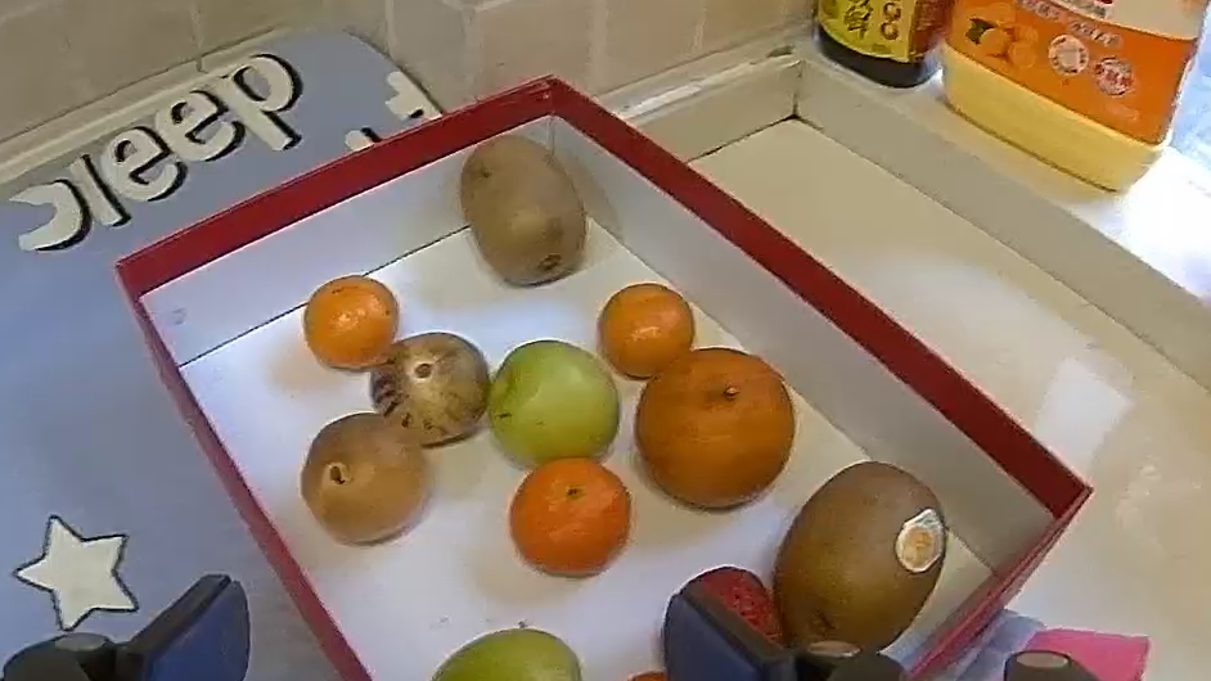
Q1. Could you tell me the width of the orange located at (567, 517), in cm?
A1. 4.2

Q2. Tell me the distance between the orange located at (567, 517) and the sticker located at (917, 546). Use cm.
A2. 11.7

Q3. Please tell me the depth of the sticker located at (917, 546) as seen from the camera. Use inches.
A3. 10.9

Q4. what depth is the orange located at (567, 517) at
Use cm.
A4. 32.1

